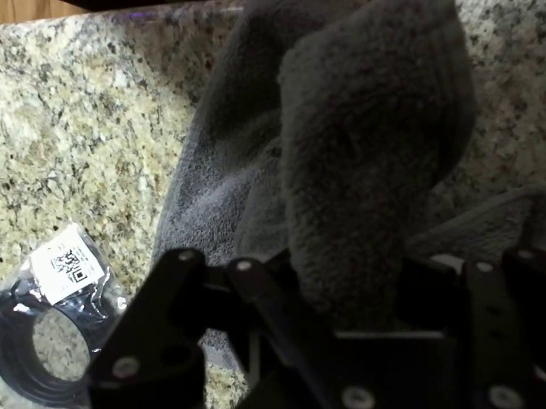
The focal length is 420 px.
Q: Give me the range from the camera to pixel [273, 224].
1: 24.9cm 2: 14.1cm
A: 1: 24.9cm
Q: Pixel [43, 200] is how far from the camera?
1: 18.9cm 2: 69.9cm 3: 36.3cm 4: 9.8cm
A: 3: 36.3cm
Q: So how much further back is pixel [53, 265] than pixel [276, 45], then?
1: 19.9cm 2: 12.7cm 3: 8.1cm 4: 31.1cm
A: 3: 8.1cm
Q: I wonder if pixel [218, 40] is further away from the camera than pixel [42, 363].
1: No 2: Yes
A: 1: No
Q: What's the spatial distance between pixel [53, 265] and pixel [42, 363]?
1: 18.0cm 2: 11.5cm
A: 2: 11.5cm
